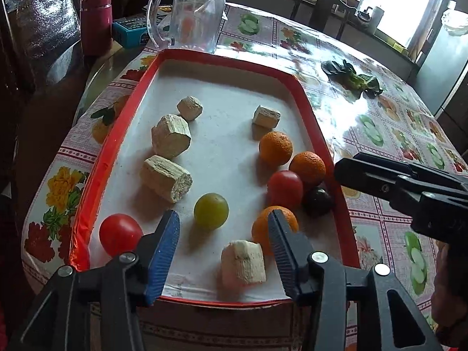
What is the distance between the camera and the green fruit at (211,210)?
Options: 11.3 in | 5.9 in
5.9 in
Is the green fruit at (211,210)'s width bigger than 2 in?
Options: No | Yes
No
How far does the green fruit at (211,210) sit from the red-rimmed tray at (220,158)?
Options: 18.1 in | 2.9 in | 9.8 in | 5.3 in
2.9 in
